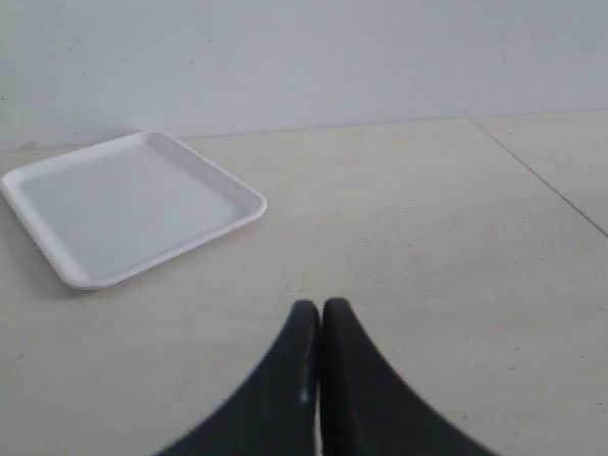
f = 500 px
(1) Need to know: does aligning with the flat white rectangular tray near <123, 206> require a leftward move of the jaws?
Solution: Yes
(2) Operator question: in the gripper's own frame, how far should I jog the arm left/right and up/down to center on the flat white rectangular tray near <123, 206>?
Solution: It's 0.200 metres left and 0.114 metres down in the gripper's frame.
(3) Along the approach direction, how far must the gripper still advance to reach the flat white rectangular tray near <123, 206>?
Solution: Close to 0.384 metres.
